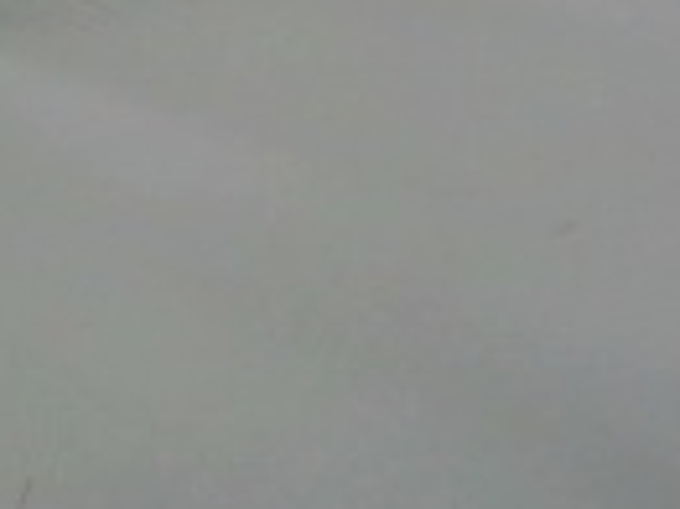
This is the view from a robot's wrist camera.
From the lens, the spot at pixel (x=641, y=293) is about 22 centimeters away.
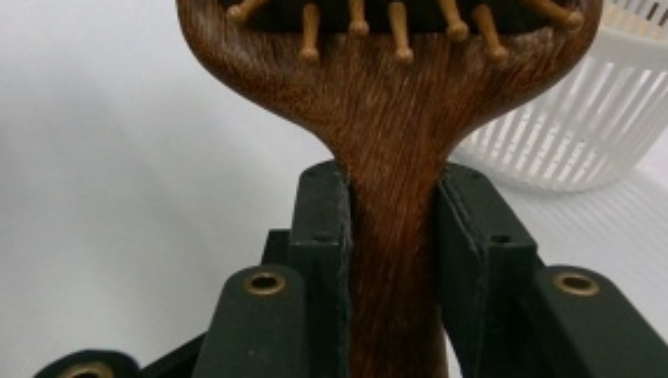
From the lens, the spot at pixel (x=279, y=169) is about 26 centimeters away.
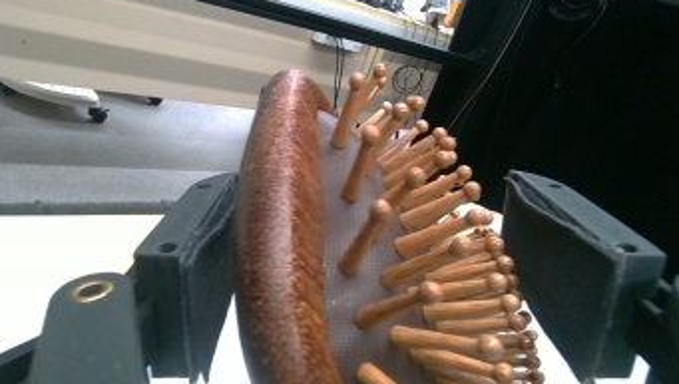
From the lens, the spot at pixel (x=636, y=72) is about 116 centimeters away.
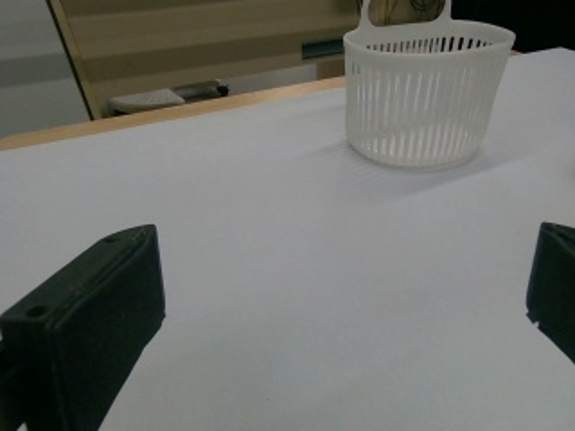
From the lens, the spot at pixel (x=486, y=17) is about 131 centimeters away.
